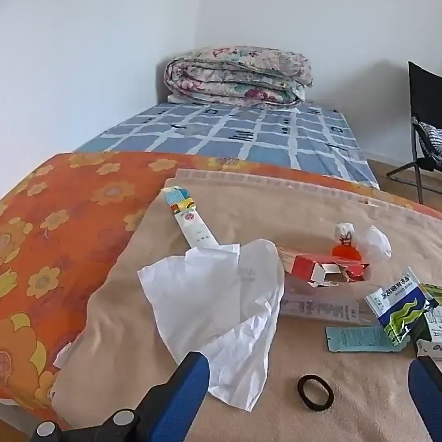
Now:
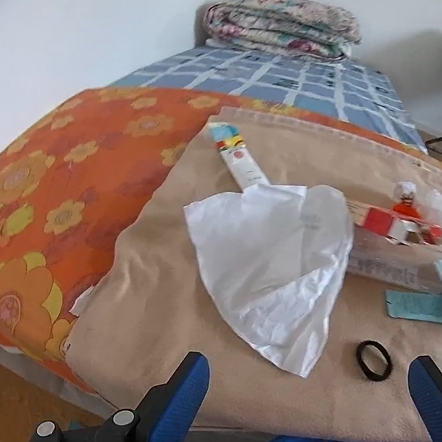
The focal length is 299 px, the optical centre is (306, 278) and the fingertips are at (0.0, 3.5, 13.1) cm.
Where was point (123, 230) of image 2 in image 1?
[93, 293]
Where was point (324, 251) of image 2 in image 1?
[259, 300]
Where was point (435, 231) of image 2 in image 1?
[357, 269]
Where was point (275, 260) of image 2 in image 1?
[217, 311]
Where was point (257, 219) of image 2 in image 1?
[199, 278]
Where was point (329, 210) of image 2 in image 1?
[263, 262]
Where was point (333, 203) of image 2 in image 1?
[267, 256]
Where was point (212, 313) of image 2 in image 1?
[168, 361]
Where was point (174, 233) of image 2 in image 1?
[134, 294]
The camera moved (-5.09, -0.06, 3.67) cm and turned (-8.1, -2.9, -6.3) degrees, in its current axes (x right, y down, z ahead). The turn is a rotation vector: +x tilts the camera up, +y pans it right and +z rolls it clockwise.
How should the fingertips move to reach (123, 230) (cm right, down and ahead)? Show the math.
Same point in image 1: (93, 293)
Lens distortion: too large to triangulate
Estimated depth ≈ 28.3 cm
Right of the camera ≈ -20.2 cm
Down from the camera ≈ -5.3 cm
Offset = (right, down, depth) − fingertips = (-20.2, -5.3, 28.3) − (0.0, 3.5, 13.1) = (-20.2, -8.8, 15.2) cm
If I closed now, would that point be between the fingertips? no
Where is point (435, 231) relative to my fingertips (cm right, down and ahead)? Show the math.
Same point in image 1: (357, 269)
Lens distortion: too large to triangulate
Estimated depth ≈ 27.0 cm
Right of the camera ≈ 12.6 cm
Down from the camera ≈ -4.6 cm
Offset = (right, down, depth) − fingertips = (12.6, -4.6, 27.0) − (0.0, 3.5, 13.1) = (12.6, -8.1, 13.9) cm
If I closed now, would that point be between the fingertips? no
